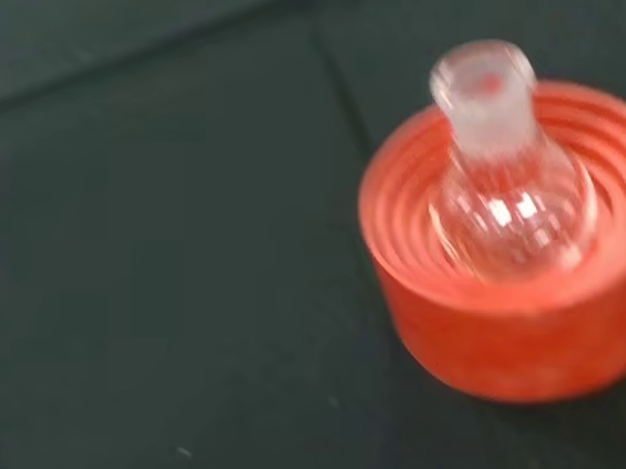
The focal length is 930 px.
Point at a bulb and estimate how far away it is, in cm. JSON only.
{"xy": [512, 208], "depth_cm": 28.0}
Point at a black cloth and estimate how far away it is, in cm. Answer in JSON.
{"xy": [115, 77], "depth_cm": 47.0}
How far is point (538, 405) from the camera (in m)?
0.290
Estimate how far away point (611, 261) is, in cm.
26.4
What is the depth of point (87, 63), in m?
0.485
